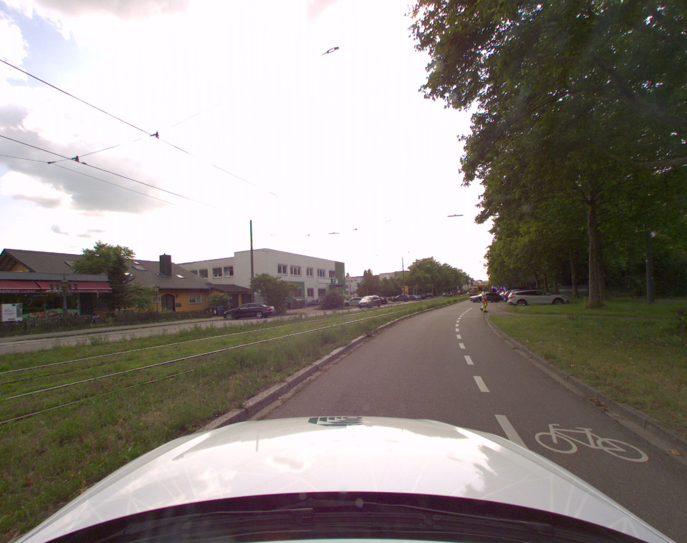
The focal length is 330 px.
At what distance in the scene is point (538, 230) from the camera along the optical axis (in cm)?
2749

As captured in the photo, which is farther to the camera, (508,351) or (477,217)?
(477,217)

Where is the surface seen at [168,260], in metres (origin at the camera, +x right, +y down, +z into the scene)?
(-22.21, -1.36, 41.01)

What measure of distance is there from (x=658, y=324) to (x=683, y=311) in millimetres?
2644

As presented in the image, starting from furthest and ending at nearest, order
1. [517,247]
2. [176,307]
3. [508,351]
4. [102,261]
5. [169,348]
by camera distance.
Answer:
[176,307], [517,247], [102,261], [169,348], [508,351]

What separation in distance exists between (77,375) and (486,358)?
9193 mm

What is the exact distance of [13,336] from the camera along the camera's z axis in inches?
750

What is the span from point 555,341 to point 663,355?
2.23 m

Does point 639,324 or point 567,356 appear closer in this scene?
point 567,356

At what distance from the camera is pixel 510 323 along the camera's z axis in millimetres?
13168

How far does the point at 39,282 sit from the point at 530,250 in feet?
137

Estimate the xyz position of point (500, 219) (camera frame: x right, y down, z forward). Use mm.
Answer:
(8171, -2658, 17904)

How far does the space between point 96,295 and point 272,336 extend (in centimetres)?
2314

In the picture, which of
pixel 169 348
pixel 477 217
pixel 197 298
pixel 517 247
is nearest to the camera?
pixel 169 348

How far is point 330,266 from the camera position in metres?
69.6

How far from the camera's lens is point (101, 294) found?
3083 cm

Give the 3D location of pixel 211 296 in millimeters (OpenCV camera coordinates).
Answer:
(-14973, 2798, 36503)

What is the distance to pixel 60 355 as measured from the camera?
30.6 feet

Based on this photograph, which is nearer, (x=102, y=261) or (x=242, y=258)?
(x=102, y=261)

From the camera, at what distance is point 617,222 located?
2145 centimetres

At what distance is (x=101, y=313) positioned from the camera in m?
30.7

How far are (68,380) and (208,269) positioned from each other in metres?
51.5

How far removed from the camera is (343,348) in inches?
340
